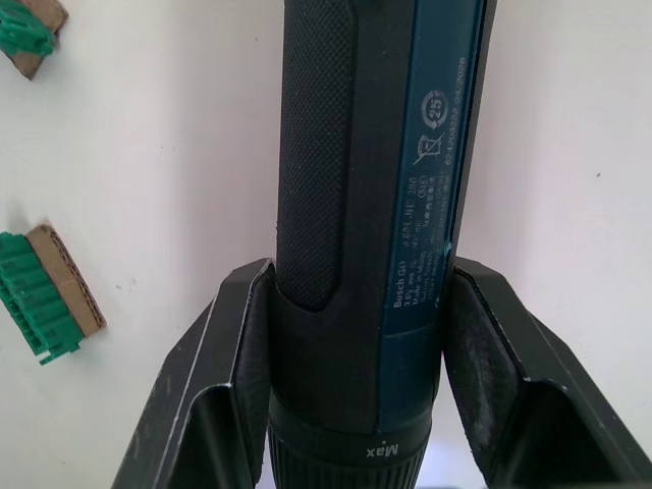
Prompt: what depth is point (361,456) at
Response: 8 cm

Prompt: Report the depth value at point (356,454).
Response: 8 cm

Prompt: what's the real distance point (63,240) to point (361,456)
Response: 13 cm

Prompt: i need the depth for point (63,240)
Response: 15 cm

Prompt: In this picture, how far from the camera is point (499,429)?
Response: 6 cm

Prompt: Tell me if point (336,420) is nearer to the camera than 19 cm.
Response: Yes

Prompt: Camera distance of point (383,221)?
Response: 7 cm

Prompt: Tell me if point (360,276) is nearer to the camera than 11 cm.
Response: Yes

